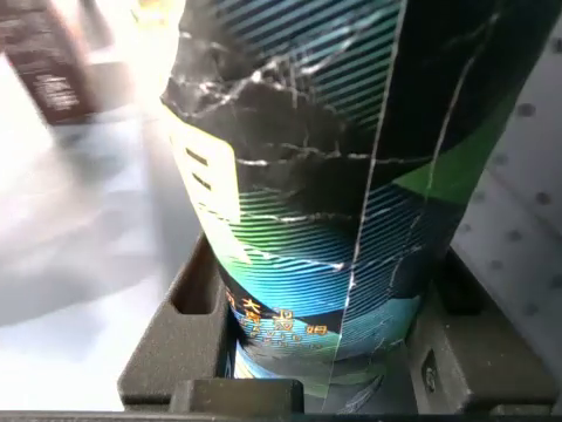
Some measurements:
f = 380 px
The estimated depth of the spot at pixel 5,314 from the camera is 22.2 centimeters.
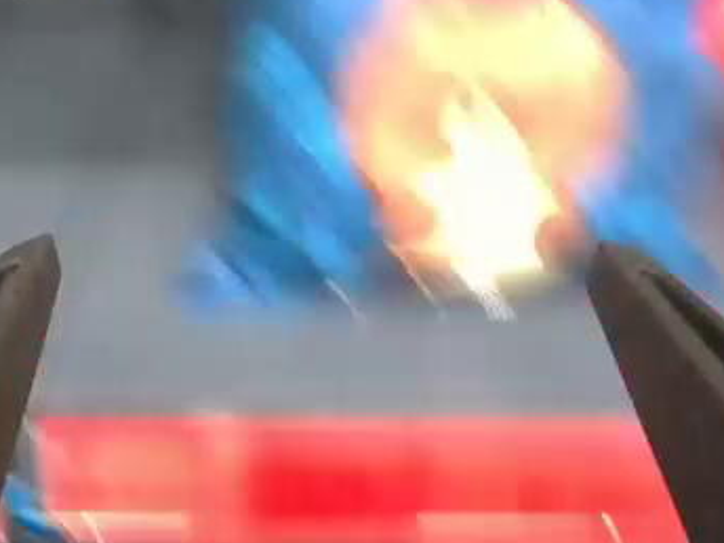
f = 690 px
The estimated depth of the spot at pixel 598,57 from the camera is 23.8 centimeters.
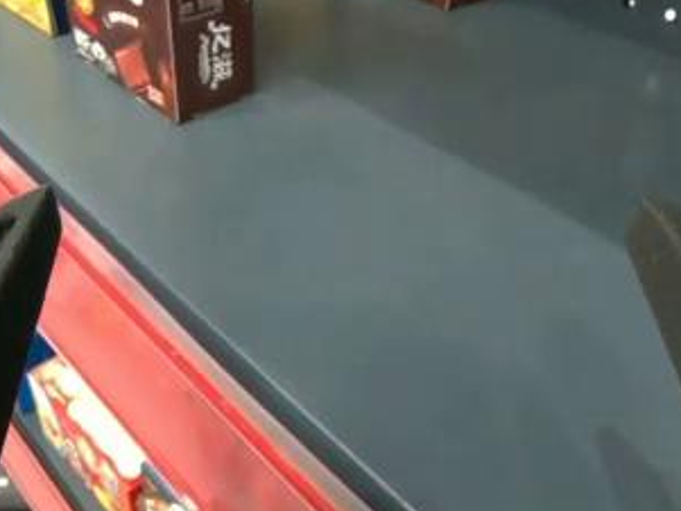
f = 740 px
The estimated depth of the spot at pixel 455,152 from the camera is 31.2 centimeters.
